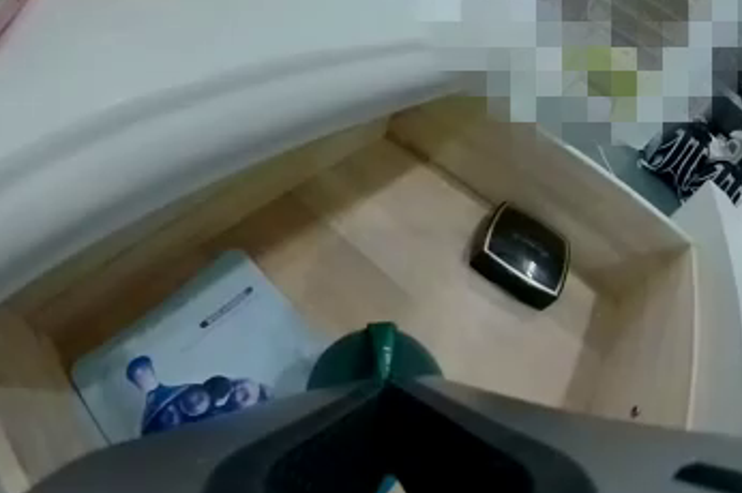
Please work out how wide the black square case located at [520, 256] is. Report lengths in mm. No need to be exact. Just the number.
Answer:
73
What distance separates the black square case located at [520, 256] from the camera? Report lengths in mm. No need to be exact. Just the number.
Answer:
214
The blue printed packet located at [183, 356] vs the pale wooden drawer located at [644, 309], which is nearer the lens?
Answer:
blue printed packet
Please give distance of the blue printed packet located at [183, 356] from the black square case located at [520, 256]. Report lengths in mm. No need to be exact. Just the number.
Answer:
213
